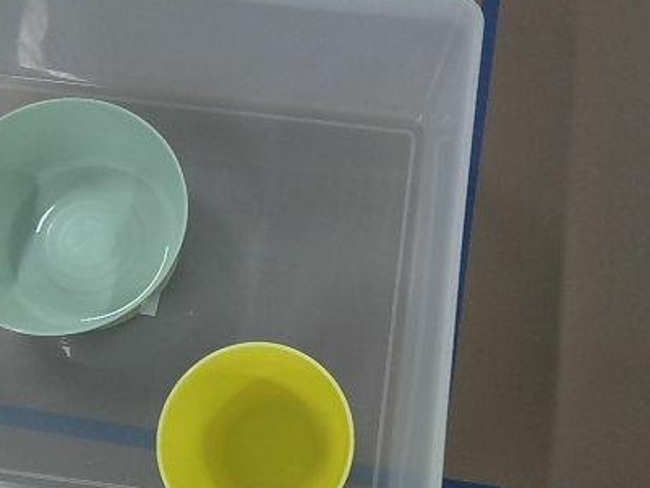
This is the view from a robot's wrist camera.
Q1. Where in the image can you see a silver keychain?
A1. silver keychain not found

Q2. Give the depth of the spot at pixel x=46, y=459 relative to the camera. (Unit: m)
A2. 0.364

Q3. Does this frame include the box? Yes or no?
A3. yes

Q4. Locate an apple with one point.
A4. not in view

Q5. What's the distance from my viewpoint to the cup located at x=256, y=443 (m)?
A5. 0.364

